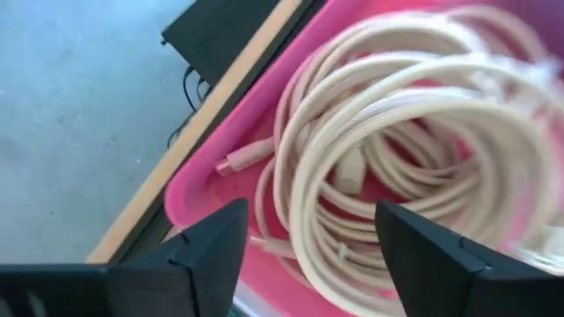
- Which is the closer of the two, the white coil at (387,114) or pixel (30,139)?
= white coil at (387,114)
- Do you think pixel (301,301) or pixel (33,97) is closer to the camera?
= pixel (301,301)
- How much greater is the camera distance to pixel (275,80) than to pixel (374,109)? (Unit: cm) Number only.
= 4.6
